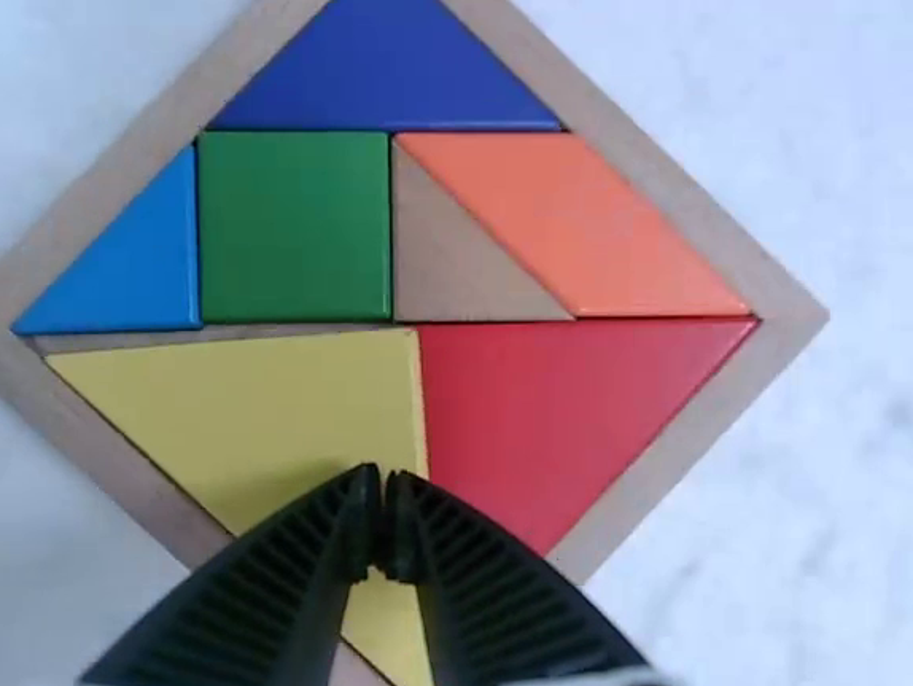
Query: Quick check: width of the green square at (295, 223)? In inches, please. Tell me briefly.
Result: Around 1.4 in across.
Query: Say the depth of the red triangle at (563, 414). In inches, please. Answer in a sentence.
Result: I'd estimate 5.4 in.
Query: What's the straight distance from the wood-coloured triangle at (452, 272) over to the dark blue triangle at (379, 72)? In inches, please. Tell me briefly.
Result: Estimated: 1.6 in.
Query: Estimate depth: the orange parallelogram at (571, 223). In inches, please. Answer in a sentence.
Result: That's 5.4 in.
